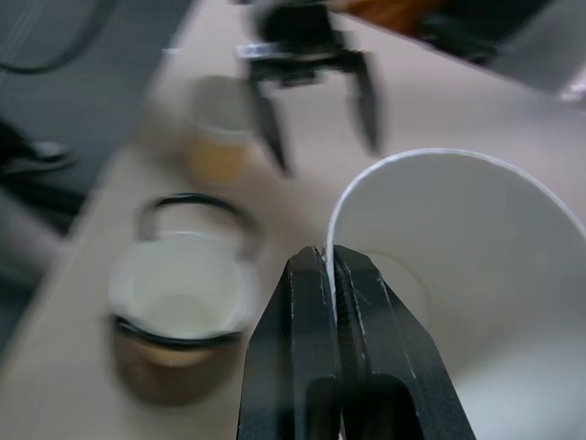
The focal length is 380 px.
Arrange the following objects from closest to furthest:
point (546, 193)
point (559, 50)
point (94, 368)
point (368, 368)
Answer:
point (368, 368) < point (546, 193) < point (94, 368) < point (559, 50)

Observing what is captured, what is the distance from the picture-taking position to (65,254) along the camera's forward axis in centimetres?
28.4

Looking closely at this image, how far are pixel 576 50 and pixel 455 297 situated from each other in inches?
38.93

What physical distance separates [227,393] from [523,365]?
209 millimetres

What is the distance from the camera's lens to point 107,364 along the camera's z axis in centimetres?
25.4

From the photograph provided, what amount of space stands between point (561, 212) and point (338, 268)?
62mm

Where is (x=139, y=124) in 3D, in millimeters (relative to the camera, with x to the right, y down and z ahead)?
(-153, -94, 372)

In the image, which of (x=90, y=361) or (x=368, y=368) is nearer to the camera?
(x=368, y=368)

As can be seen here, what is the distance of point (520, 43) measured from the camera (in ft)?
2.80

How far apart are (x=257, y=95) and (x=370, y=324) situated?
0.785 feet

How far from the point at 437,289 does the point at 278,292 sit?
0.299 ft

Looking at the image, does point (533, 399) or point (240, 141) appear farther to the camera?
point (240, 141)

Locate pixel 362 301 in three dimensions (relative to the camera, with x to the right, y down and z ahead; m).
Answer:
(0.013, 0.015, 0.068)

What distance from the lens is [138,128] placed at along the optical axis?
369 mm

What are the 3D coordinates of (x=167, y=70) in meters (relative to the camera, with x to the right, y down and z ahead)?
(-0.141, -0.169, 0.423)

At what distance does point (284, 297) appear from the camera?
74 millimetres

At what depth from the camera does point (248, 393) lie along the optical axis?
58 mm

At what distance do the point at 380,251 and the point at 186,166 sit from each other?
0.27m

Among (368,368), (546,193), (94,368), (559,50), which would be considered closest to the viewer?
(368,368)

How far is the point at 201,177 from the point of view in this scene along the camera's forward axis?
1.144ft

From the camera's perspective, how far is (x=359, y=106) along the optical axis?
27.8cm

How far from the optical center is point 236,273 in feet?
0.73

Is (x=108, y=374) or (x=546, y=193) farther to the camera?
(x=108, y=374)
